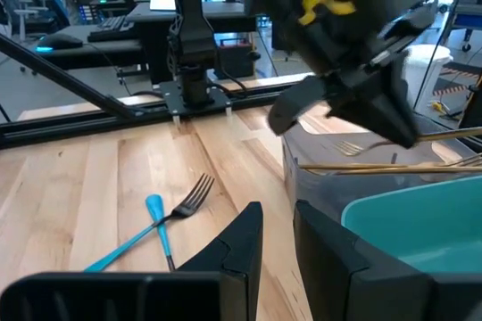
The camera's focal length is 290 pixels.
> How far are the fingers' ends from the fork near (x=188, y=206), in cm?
27.3cm
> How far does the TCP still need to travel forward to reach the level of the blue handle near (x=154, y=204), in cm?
22.6cm
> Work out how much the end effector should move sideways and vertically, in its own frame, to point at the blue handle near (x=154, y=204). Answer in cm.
left: 13.5cm, down: 12.2cm
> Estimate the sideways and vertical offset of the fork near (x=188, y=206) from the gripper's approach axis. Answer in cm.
left: 9.2cm, down: 12.4cm
